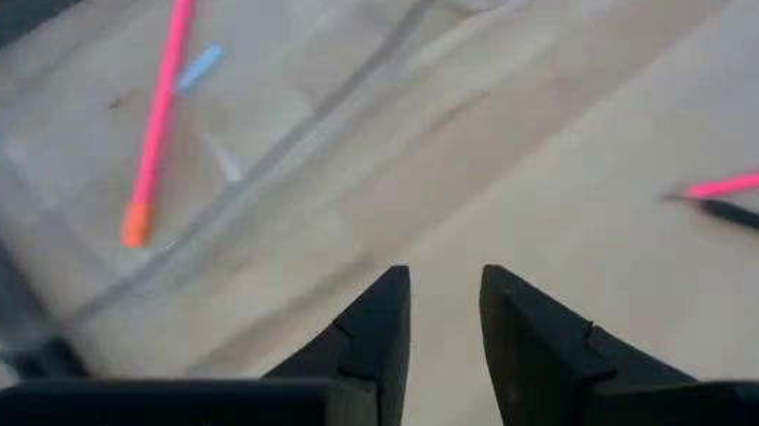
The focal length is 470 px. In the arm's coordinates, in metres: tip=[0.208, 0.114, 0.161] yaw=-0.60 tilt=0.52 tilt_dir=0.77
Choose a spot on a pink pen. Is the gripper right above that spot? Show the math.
Pink pen: pixel (159, 93)
Going straight down, the gripper lands at: (387, 292)
Gap right in the picture ≈ -0.139 m
Gap up in the picture ≈ 0.120 m
Picture right, in the arm's axes = (cos(yaw), sin(yaw)) = (cos(-0.60), sin(-0.60)) = (0.825, -0.565)
Picture up, in the arm's axes = (-sin(yaw), cos(yaw)) = (0.565, 0.825)
Move = gap right × picture right + gap up × picture up = -0.139 × (0.825, -0.565) + 0.120 × (0.565, 0.825) = (-0.047, 0.178) m
New position = tip + move = (0.208, 0.114) + (-0.047, 0.178) = (0.161, 0.292) m
Distance to move = √((-0.047)² + 0.178²) = 0.184 m
Lined up (within 0.02 m)? 0.184 ≥ 0.02, so no
